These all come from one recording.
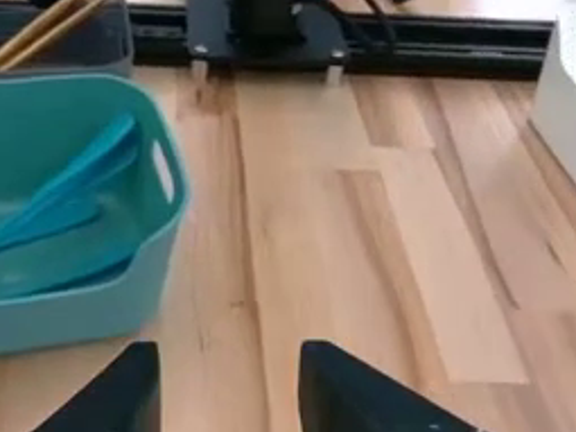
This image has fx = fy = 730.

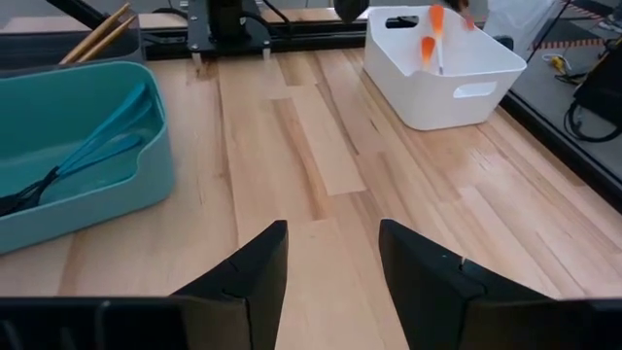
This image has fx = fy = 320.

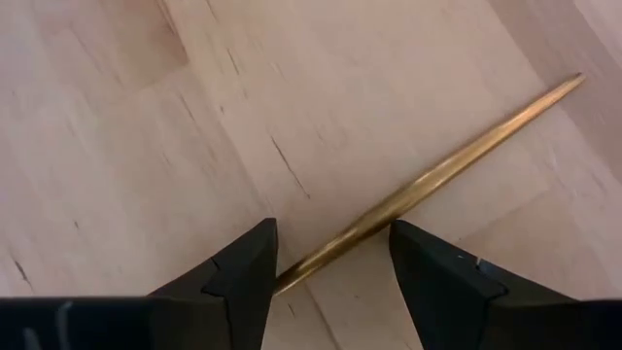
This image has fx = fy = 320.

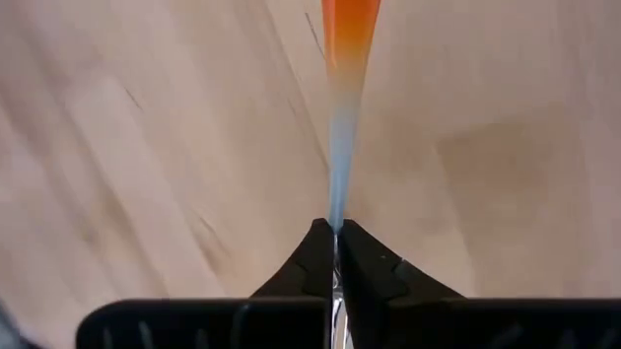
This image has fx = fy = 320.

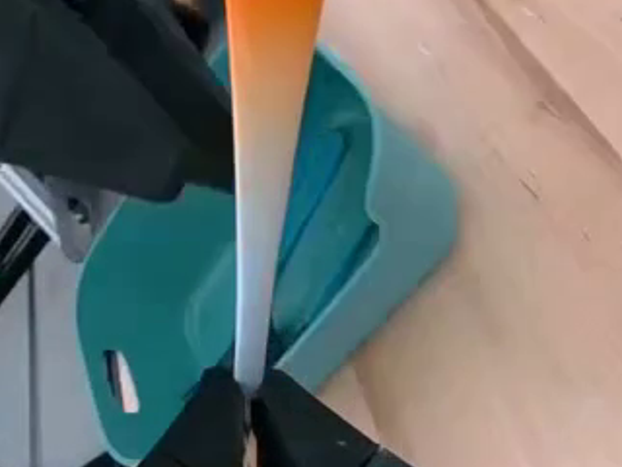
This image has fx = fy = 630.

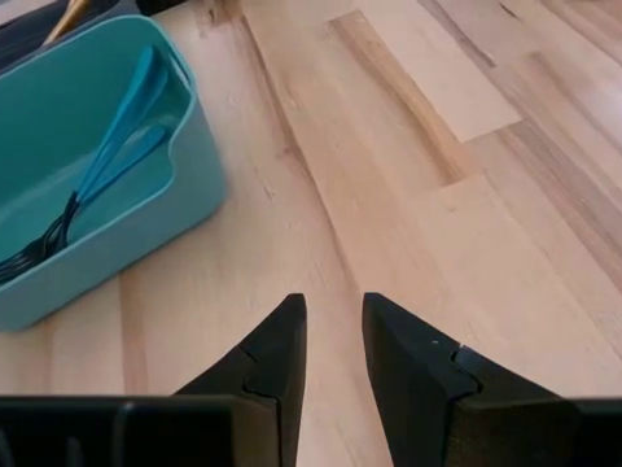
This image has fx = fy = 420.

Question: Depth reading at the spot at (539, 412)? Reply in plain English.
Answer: Along the camera's viewing axis, the spot at (539, 412) is 4.4cm out.

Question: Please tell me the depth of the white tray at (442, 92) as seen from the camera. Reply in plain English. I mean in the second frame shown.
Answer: The white tray at (442, 92) is at a depth of 35.5cm.

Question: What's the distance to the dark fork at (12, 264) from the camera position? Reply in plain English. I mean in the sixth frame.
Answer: The photo places the dark fork at (12, 264) at a depth of 27.5cm.

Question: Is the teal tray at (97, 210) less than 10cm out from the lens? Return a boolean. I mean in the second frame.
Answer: False

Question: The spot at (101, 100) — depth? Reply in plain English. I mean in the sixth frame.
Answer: The distance from the camera to the spot at (101, 100) comes out to 30.1cm.

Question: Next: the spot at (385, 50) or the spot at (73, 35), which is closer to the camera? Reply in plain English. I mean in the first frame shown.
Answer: Between the spot at (385, 50) and the spot at (73, 35), the one that comes first in depth is the spot at (73, 35).

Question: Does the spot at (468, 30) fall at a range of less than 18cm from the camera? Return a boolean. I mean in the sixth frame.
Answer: False

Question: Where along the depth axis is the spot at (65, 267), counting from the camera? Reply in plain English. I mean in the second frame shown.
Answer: The spot at (65, 267) lies at roughly 25.0cm from the camera.

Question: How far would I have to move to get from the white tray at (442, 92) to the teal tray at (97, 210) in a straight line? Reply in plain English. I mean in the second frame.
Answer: The Euclidean distance from the white tray at (442, 92) to the teal tray at (97, 210) measures 36.3cm.

